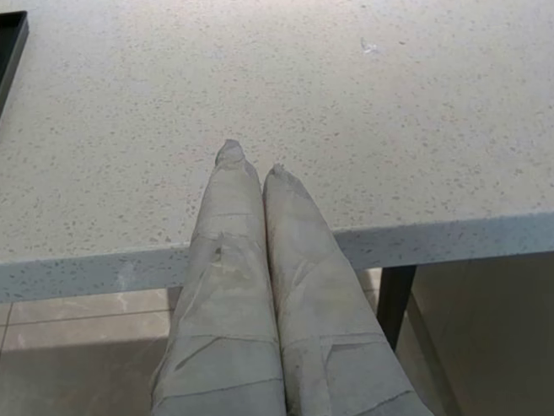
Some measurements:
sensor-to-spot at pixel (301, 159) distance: 15.5 inches
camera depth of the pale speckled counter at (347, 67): 19.3 inches
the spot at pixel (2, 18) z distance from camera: 21.4 inches
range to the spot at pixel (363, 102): 17.7 inches
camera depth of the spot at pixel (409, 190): 14.6 inches
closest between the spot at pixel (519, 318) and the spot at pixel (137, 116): the spot at pixel (137, 116)
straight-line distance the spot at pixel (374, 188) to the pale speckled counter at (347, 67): 6.3 inches
